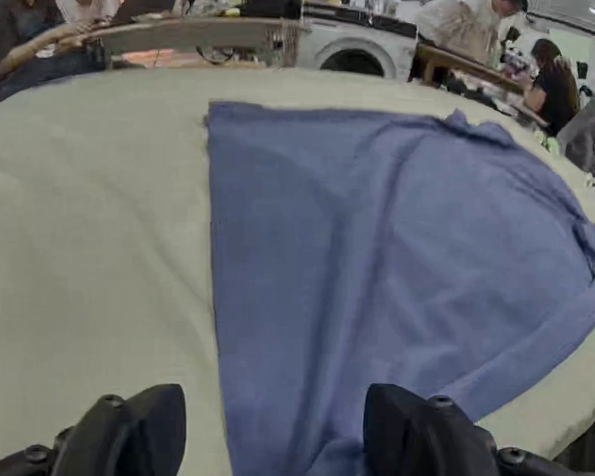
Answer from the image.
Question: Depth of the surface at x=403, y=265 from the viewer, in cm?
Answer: 20.8cm

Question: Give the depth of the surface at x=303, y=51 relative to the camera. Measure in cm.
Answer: 119.7cm

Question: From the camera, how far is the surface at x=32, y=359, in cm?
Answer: 11.3cm

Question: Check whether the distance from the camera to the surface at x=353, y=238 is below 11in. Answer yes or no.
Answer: Yes

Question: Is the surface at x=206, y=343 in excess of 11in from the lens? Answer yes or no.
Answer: No

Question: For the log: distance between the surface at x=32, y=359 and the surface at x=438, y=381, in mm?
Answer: 243mm

